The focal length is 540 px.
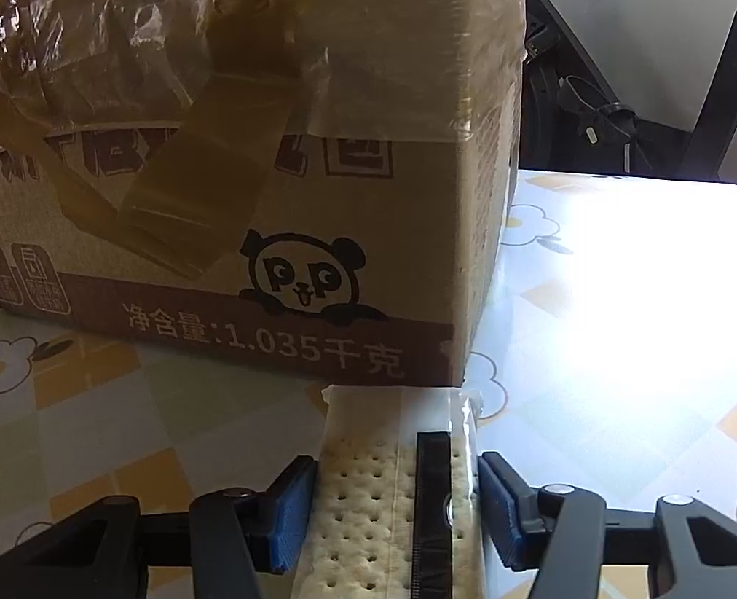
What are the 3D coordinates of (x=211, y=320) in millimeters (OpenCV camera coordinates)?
(-62, 8, 209)

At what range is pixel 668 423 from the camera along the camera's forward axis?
0.173 metres

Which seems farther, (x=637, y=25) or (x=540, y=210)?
(x=637, y=25)

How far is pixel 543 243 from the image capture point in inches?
11.34

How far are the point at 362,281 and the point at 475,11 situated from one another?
3.51 inches

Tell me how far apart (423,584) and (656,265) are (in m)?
0.239

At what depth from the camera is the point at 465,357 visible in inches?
7.58

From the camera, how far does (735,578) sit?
0.053 m

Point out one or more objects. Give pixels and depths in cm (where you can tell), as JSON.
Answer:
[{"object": "exercise bike", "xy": [733, 85], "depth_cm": 63.8}, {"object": "box", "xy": [254, 146]}, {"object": "clear-wrapped cracker pack", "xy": [371, 511]}]

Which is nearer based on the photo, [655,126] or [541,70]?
[655,126]

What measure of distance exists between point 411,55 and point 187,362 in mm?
159

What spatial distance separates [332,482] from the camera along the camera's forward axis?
11.6 cm

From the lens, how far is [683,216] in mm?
316

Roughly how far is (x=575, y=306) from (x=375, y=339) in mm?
108

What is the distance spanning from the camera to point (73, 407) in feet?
0.679

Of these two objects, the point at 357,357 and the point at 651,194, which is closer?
the point at 357,357

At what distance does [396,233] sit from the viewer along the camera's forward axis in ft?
0.521

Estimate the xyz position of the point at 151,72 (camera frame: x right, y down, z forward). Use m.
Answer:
(-0.068, -0.072, 0.150)
